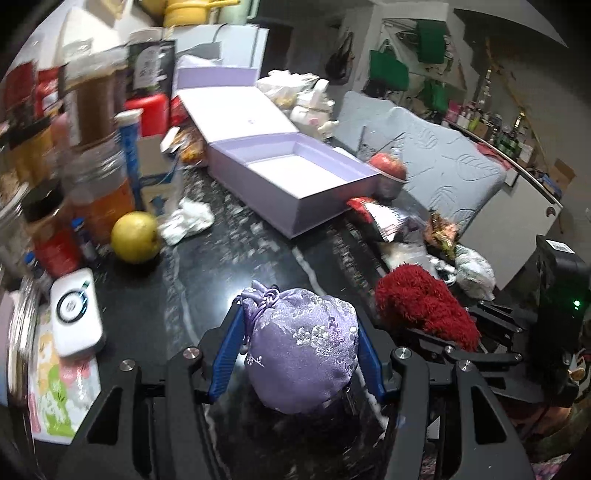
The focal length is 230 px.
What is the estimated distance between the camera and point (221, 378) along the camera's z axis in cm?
7.2

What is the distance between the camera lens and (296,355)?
9.0 centimetres

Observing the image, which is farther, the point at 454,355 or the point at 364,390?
the point at 364,390

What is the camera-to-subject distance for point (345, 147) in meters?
0.663

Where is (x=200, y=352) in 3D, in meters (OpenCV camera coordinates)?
(-0.036, 0.039, 0.075)

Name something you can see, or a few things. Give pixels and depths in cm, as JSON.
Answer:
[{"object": "purple pouch", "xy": [301, 351], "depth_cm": 9.0}]

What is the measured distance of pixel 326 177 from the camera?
17.15 inches

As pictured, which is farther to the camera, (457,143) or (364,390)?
(457,143)

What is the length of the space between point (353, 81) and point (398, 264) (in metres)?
2.117

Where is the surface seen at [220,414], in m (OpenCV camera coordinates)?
(-0.054, 0.121, 0.129)

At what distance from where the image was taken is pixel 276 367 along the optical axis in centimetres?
8.9

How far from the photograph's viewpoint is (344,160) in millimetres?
424

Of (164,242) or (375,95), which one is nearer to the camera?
(164,242)

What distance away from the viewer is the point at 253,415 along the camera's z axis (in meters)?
0.133

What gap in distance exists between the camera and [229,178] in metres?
0.337

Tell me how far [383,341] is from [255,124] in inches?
18.24

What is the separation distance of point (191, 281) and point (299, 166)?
0.337 meters

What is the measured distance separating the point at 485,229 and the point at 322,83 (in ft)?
4.998
